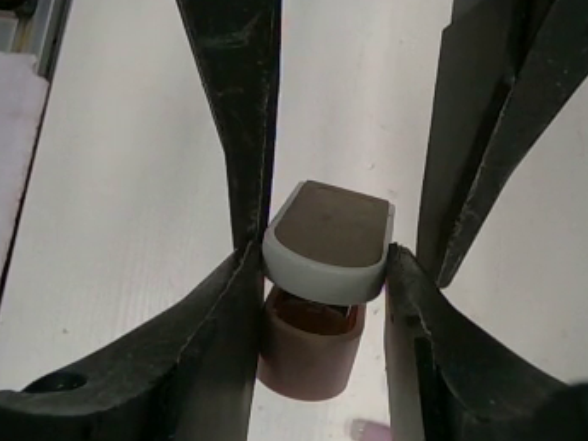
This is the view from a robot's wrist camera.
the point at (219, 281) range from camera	4.8 inches
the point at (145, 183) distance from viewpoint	15.1 inches
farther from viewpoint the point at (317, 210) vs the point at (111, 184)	the point at (111, 184)
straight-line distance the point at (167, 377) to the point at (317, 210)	3.4 inches
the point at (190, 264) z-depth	14.7 inches
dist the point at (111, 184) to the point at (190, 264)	2.5 inches
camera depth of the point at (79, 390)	2.9 inches
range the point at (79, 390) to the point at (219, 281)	2.0 inches
